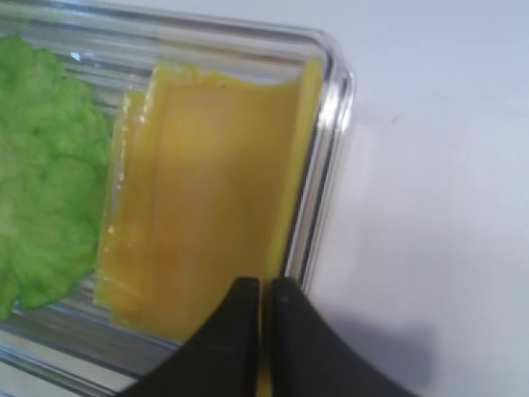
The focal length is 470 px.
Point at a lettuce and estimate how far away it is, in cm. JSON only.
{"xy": [35, 135], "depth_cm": 19.3}
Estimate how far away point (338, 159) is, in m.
0.186
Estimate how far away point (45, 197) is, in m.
0.194
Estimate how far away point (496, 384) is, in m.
0.173
